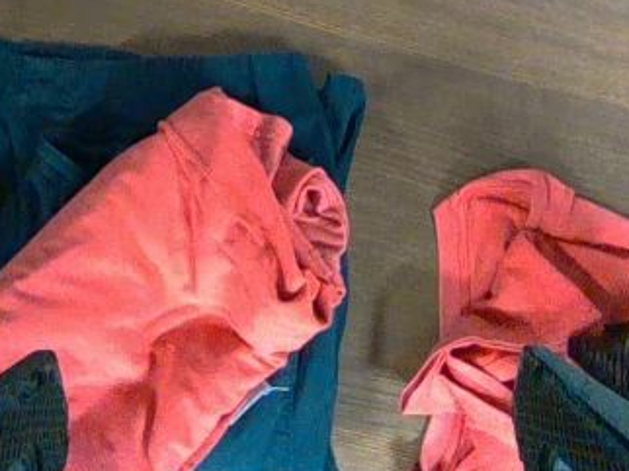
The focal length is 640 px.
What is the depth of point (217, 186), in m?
0.372
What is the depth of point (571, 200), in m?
0.464
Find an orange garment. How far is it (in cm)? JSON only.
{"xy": [172, 284], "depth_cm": 39.1}
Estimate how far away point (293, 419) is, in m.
0.386
